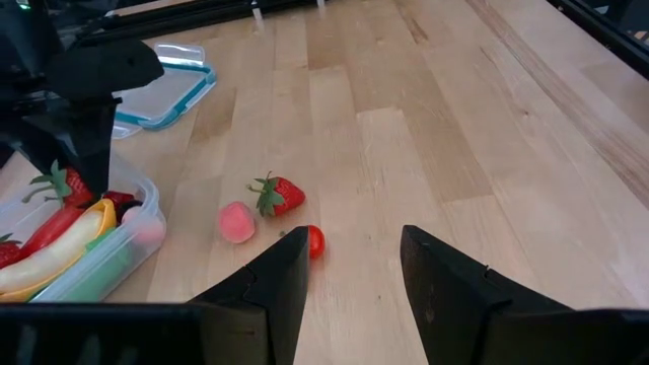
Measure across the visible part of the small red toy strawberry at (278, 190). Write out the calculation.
True size ≈ 3.4 cm
Opposite edges: (256, 202), (292, 184)
Size in pixels = √((292 − 256)² + (202 − 184)²) = 40 px
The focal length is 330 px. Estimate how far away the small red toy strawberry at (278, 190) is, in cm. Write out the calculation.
Depth = focal length × true size / size in pixels = 330 × 3.4 / 40 = 28.1 cm
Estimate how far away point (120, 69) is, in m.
0.210
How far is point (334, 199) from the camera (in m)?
0.283
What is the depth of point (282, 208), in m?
0.267
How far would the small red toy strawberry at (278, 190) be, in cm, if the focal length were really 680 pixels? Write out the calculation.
Depth = focal length × true size / size in pixels = 680 × 3.4 / 40 = 57.8 cm
